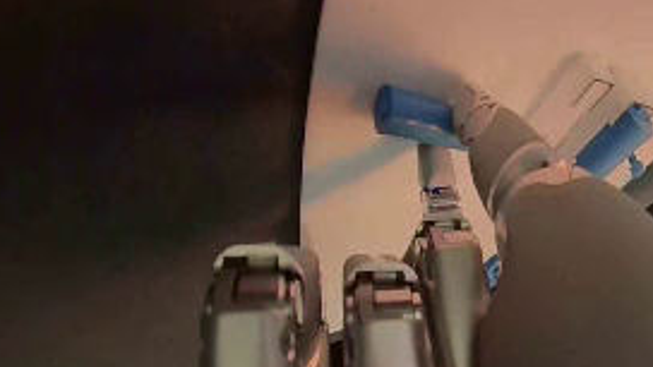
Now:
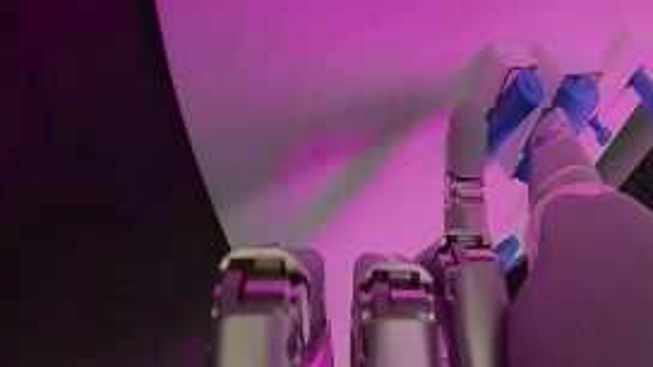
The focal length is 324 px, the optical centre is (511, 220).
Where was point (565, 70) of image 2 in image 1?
[632, 97]
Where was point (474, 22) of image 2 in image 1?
[575, 28]
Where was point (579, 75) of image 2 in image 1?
[641, 105]
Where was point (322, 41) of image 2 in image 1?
out of view
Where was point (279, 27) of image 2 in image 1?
out of view
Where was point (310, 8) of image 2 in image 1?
out of view
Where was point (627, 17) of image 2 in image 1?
out of view
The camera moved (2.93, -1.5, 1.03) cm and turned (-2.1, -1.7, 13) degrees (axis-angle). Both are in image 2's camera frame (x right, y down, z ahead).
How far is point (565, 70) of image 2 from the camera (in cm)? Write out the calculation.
Same point in image 1: (632, 97)
Lens distortion: too large to triangulate
Estimated depth ≈ 14.8 cm
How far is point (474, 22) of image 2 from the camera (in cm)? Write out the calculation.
Same point in image 1: (575, 28)
Lens distortion: too large to triangulate
Estimated depth ≈ 11.5 cm
